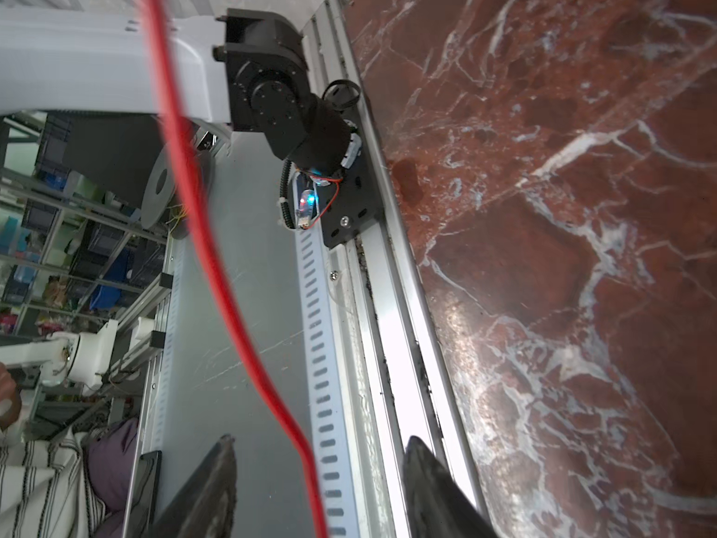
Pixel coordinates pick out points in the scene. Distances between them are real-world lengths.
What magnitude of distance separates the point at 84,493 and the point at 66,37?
2.610ft

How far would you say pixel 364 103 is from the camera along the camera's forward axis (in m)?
0.360

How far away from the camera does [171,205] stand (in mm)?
604

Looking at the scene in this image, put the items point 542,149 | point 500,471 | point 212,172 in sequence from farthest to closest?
point 212,172 → point 542,149 → point 500,471

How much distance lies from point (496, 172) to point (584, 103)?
57mm

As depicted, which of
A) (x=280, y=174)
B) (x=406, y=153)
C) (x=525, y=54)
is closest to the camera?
(x=525, y=54)

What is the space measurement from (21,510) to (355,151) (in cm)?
86.5

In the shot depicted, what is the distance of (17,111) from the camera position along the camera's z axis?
198 mm

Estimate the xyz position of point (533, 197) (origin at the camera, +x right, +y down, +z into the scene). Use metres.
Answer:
(0.110, -0.043, 0.219)

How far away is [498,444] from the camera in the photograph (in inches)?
7.56

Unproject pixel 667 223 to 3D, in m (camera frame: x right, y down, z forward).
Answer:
(0.150, -0.021, 0.178)

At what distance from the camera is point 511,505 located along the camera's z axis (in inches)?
7.09

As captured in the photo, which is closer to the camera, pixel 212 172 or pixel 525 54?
pixel 525 54

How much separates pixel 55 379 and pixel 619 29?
102.6 centimetres

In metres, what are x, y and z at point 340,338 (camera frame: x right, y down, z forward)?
(-0.019, 0.059, 0.282)

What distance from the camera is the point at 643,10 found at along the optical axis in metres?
0.212

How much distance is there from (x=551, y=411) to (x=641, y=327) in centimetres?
5.7

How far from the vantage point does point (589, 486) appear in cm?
16.6

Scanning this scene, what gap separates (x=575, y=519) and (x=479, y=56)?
0.300 m

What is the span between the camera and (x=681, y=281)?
0.169 metres

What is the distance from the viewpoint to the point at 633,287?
0.584 feet

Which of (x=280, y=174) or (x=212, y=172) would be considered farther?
(x=212, y=172)

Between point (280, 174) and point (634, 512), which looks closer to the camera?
point (634, 512)
